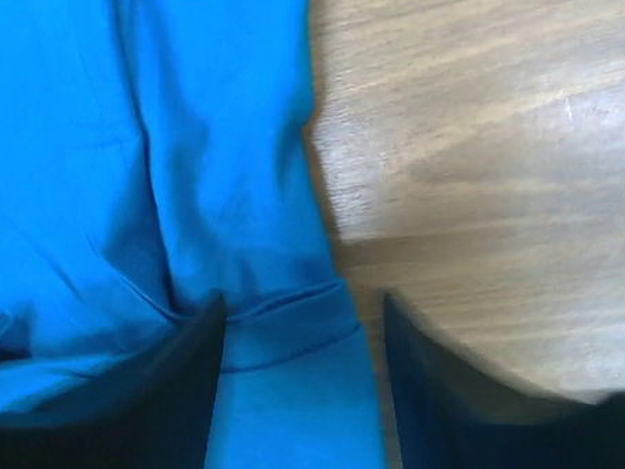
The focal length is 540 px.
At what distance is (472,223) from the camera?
0.565 feet

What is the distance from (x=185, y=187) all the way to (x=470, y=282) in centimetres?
9.9

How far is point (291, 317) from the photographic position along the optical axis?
179mm

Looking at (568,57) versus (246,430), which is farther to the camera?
(246,430)

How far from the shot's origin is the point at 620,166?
15.8cm

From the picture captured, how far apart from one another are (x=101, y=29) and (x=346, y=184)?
9.7 centimetres

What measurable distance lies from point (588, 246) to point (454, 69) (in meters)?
0.07

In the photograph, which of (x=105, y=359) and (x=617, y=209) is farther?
(x=105, y=359)

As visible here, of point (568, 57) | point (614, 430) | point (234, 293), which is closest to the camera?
point (614, 430)

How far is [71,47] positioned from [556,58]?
0.16 metres

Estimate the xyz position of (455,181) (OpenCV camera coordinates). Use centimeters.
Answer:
(4.6, -1.7, 17.2)

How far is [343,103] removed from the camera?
177 mm

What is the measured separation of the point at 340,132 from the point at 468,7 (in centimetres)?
5.4

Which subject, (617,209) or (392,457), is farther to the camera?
(392,457)

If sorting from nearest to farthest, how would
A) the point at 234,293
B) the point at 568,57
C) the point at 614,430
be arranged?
the point at 614,430 < the point at 568,57 < the point at 234,293

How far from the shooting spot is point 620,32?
0.15 metres

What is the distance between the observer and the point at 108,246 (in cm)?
18.1

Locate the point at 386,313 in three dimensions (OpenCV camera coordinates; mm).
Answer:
(20, 22, 149)

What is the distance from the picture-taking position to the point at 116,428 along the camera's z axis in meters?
0.07

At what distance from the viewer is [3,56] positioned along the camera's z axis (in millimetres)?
198

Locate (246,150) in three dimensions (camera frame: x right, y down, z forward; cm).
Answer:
(-2.1, -2.7, 17.7)

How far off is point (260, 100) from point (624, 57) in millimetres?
109

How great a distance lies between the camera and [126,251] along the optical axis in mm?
183
